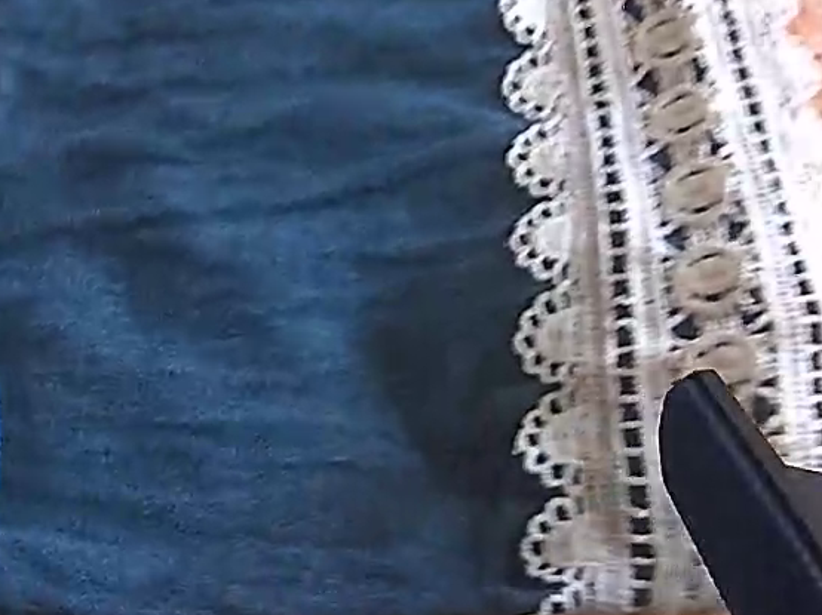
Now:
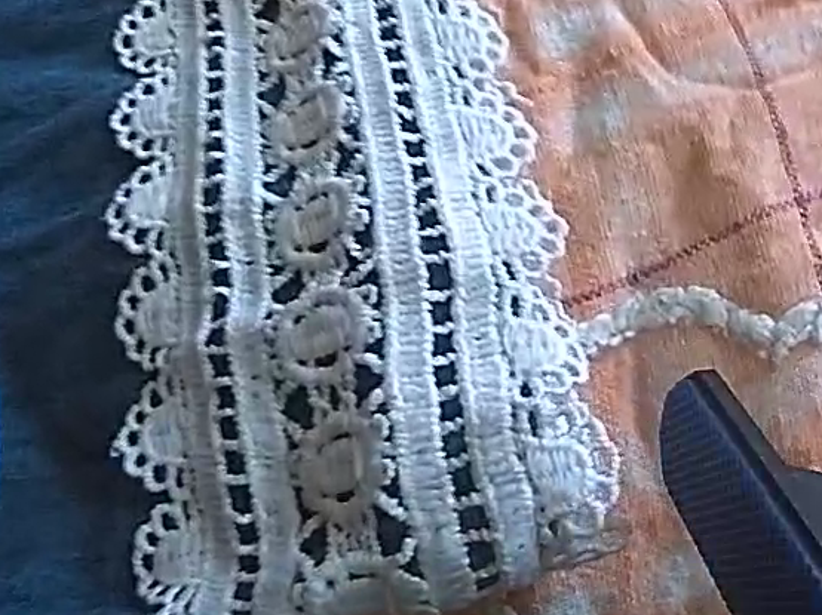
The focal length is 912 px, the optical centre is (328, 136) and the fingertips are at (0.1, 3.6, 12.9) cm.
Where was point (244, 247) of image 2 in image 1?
[645, 288]
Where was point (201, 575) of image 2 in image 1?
[596, 559]
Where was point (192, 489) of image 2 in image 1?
[587, 487]
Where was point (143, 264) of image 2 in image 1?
[546, 290]
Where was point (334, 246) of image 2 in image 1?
[728, 299]
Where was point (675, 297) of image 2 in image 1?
out of view
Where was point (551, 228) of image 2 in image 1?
out of view
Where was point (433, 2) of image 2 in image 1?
[788, 107]
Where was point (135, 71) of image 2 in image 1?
[524, 116]
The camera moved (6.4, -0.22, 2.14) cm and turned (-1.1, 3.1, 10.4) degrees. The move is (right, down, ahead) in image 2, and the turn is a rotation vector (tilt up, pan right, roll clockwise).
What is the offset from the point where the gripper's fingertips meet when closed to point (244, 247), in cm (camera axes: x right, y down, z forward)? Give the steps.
In image 1: (645, 288)
Lens distortion: noticeable, but triangulation still works here
With the camera's turn undone = (645, 288) rotated by (1.1, -3.1, -10.4) degrees = (610, 214)
Parallax in x = 610 - 244 = 366 px
Pixels from centre = 610 - 328 = 282 px
Depth = (focal length * move right - pixels from centre * move ahead) / parallax = (912 * 6.4 - 282 * 2.14) / 366 = (5836.8 - 603.48) / 366 = 5233.32 / 366 = 14.3 cm
Right of the camera = (x - centre x) * depth / focal length = (244 - 328) * 14.3 / 912 = -1.3 cm
Down from the camera = (y - centre y) * depth / focal length = (247 - 136) * 14.3 / 912 = 1.7 cm
From the fingertips = (right, down, depth) - fingertips = (-1.3, 1.7, 14.3) - (0.1, 3.6, 12.9) = (-1.4, -1.9, 1.4) cm
Between the fingers? no
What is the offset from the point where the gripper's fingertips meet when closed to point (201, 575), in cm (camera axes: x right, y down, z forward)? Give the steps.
In image 1: (596, 559)
Lens distortion: too large to triangulate
Estimated depth: about 11.2 cm
Right of the camera: about -1.7 cm
Down from the camera: about 5.9 cm
From the fingertips = (right, down, depth) - fingertips = (-1.7, 5.9, 11.2) - (0.1, 3.6, 12.9) = (-1.8, 2.3, -1.7) cm
Between the fingers? maybe
